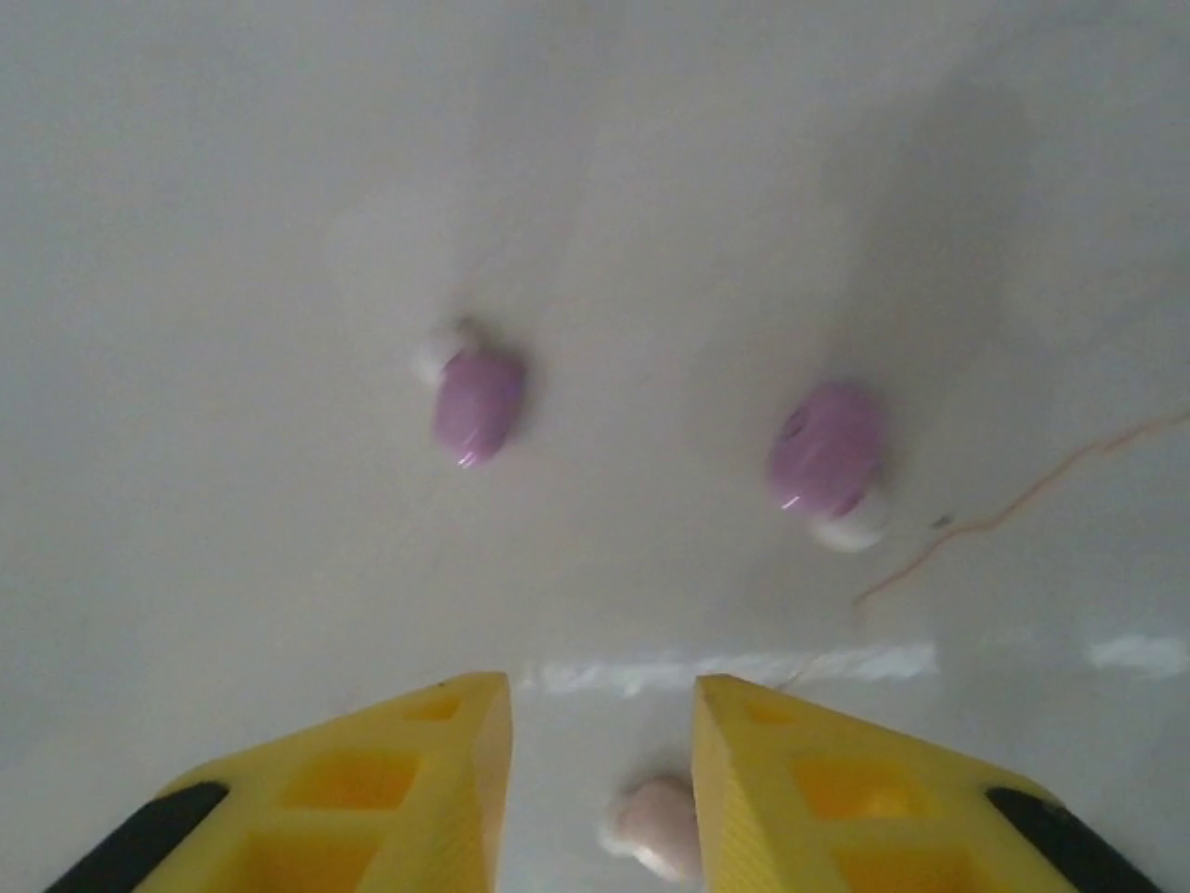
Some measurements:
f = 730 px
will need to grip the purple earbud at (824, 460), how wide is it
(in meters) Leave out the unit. 0.018
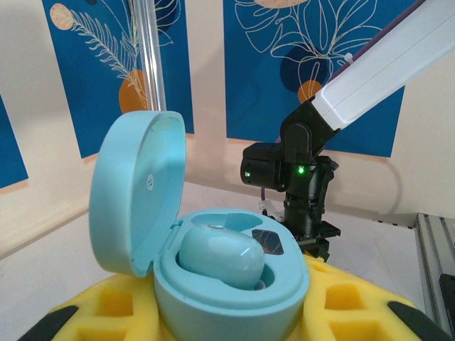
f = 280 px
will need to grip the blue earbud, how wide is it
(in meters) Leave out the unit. 0.012
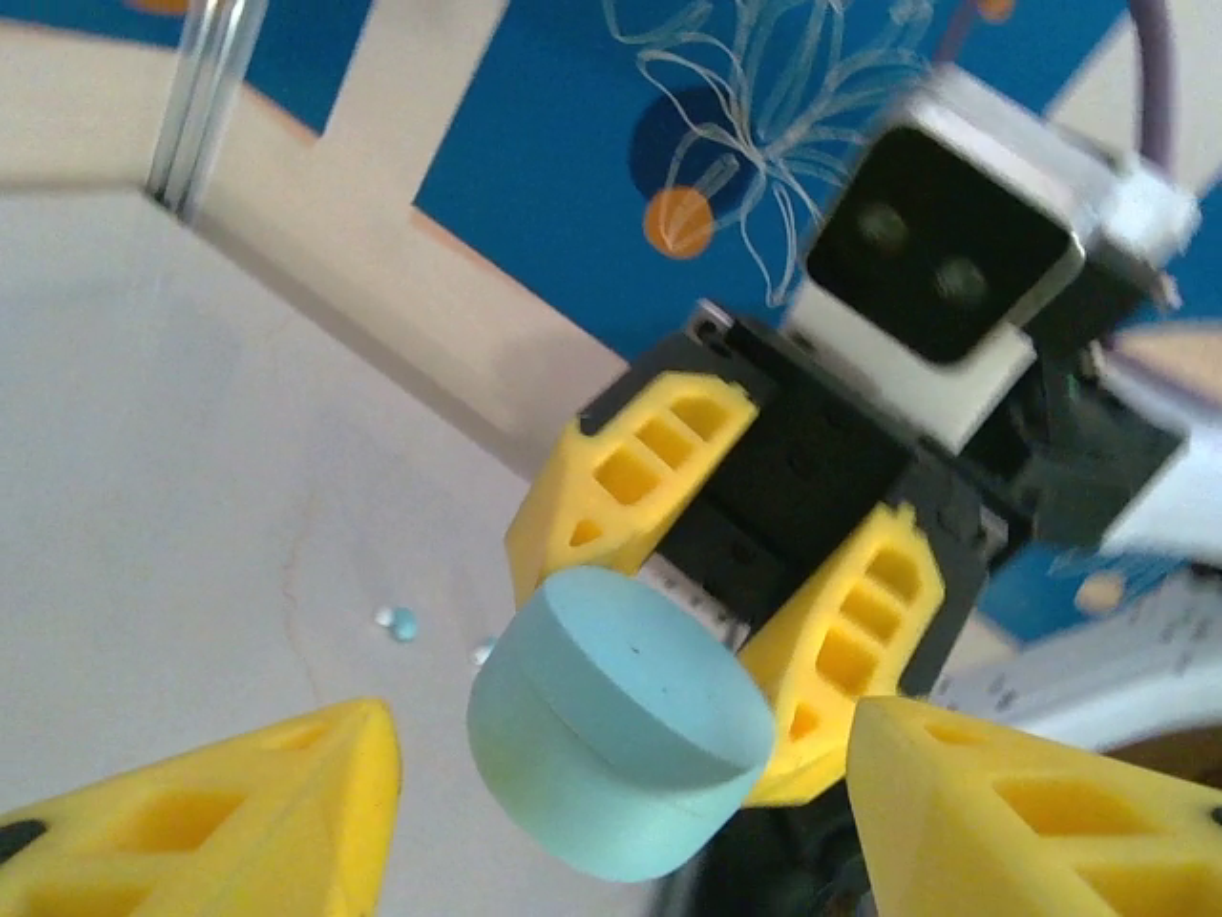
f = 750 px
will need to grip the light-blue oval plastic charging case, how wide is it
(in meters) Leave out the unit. 0.038
